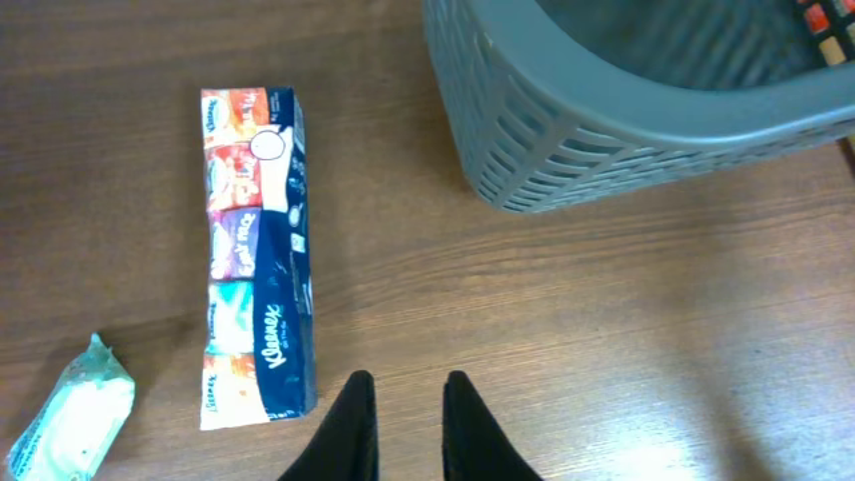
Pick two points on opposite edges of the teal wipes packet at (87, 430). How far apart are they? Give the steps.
Physical size ~ 5.5 cm
Endpoints: (46, 403), (110, 445)
Apparent size = sqrt((110 - 46)**2 + (445 - 403)**2) = 77 px
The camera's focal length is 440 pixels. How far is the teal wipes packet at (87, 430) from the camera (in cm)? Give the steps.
Distance from the camera = focal length * physical size / apparent size = 440 * 5.5 / 77 = 31.4 cm
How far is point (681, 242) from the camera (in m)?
0.41
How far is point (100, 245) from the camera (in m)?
0.38
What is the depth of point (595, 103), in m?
0.12
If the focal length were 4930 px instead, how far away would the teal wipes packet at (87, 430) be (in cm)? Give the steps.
Distance from the camera = focal length * physical size / apparent size = 4930 * 5.5 / 77 = 352.1 cm
